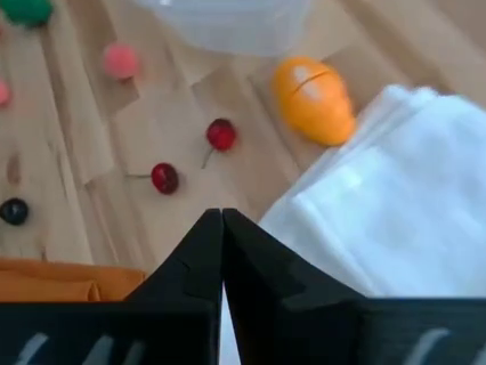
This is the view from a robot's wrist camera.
Input: If the gripper were directly over the orange toy fruit seen at <308, 84> but should be over the red cherry seen at <165, 181>, which way should it shift to correct the error, right or left?
Output: Left.
Input: If the orange toy fruit seen at <308, 84> tows the red cherry seen at <165, 181> behind it, which way is the pair heading in the image, left or right?
Output: Right.
Input: Measuring distance in pixels from the image's bottom edge, which of the orange toy fruit seen at <308, 84> or the red cherry seen at <165, 181> is farther?
Output: The orange toy fruit.
